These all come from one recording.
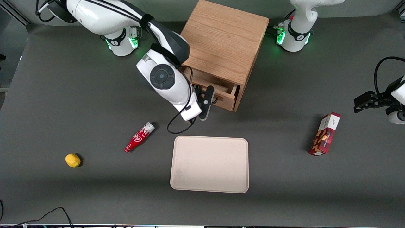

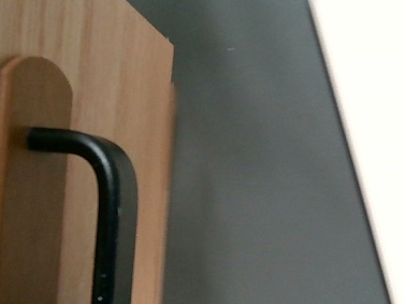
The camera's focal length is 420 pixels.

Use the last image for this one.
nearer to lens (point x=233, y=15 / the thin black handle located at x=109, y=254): The thin black handle located at x=109, y=254.
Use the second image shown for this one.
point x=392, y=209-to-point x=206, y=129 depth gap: 6.5 cm.
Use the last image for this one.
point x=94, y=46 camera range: 19.7 cm.
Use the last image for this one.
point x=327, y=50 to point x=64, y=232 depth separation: 20.7 cm.
